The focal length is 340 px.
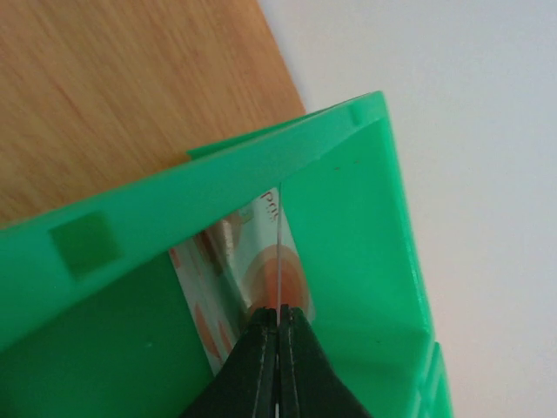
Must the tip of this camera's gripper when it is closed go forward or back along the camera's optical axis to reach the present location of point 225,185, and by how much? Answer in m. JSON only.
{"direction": "back", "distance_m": 0.035}

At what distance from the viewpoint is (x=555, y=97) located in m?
0.173

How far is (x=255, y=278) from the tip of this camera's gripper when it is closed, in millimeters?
59

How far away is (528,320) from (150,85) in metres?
0.322

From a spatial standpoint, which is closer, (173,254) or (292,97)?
(173,254)

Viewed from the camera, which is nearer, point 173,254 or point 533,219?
point 173,254

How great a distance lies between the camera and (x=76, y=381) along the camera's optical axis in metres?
0.105

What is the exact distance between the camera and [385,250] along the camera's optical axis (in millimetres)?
149

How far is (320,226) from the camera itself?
16.2 cm

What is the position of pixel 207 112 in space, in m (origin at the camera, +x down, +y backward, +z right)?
(-0.046, -0.166, -0.033)

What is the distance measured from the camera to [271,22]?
21.7cm

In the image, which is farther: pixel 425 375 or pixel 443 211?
pixel 443 211

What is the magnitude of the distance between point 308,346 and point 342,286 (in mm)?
101

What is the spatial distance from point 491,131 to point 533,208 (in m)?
0.061

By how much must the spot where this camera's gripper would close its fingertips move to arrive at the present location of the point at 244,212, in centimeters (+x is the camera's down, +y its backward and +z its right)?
(-3.1, -5.2, -1.4)

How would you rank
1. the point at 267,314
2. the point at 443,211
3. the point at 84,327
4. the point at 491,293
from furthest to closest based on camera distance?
the point at 491,293, the point at 443,211, the point at 84,327, the point at 267,314

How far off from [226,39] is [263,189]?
146 mm

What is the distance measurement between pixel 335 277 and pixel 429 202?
0.121 m

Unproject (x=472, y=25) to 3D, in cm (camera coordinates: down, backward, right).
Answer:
(-9.1, -17.0, 9.9)

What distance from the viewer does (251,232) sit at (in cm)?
15.1

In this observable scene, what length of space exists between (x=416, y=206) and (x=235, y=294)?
0.546 feet

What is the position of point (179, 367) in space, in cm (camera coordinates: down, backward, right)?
(6.4, -13.6, -3.8)

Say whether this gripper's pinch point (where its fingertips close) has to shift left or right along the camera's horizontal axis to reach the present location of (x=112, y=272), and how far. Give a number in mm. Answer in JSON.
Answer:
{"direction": "left", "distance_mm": 21}

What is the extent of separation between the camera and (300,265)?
0.576 feet

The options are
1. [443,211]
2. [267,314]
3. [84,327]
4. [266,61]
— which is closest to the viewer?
[267,314]

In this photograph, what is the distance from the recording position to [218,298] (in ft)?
0.481

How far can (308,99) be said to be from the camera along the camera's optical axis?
0.239 metres
